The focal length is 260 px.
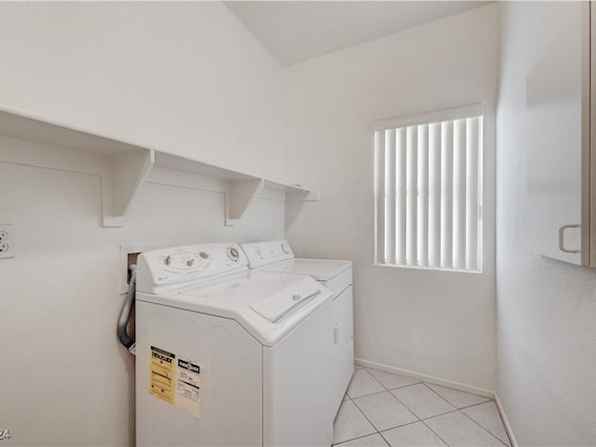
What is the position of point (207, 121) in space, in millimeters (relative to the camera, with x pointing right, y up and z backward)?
(-603, 676, -1677)

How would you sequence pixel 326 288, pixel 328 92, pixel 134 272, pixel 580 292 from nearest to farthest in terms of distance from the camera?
pixel 580 292, pixel 134 272, pixel 326 288, pixel 328 92

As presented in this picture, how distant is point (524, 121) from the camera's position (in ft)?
3.97

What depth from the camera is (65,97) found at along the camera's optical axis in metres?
0.96

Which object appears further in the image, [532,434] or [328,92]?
[328,92]

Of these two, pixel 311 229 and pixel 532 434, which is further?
pixel 311 229

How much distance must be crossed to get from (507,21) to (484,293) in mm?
1748

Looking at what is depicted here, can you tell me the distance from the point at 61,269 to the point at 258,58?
2.15 metres

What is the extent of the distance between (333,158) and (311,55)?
102 centimetres

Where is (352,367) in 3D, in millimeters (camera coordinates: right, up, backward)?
(421, -1141, -2070)

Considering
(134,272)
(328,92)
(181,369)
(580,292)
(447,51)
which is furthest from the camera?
(328,92)

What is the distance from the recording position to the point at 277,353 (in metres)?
0.86

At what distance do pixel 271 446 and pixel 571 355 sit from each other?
101 cm

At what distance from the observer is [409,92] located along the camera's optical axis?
7.07 ft

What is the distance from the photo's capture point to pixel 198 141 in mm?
1602

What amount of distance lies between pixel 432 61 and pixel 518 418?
2381mm

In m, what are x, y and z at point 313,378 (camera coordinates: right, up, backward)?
(0.06, -0.69, -1.15)

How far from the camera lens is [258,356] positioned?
85 cm

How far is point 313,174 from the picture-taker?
252 cm

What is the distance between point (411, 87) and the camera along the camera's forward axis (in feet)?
7.04

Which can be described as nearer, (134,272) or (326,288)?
(134,272)

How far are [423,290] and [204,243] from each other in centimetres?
171

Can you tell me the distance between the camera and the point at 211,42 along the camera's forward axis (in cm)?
172
